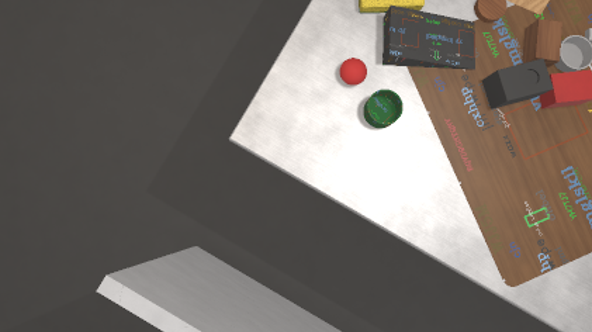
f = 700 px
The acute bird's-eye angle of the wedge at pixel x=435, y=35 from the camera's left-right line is 2 degrees.
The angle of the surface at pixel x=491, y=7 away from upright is 90 degrees.
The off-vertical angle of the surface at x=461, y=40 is 66 degrees.
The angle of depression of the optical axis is 85 degrees.
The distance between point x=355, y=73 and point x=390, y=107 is 0.084 metres.
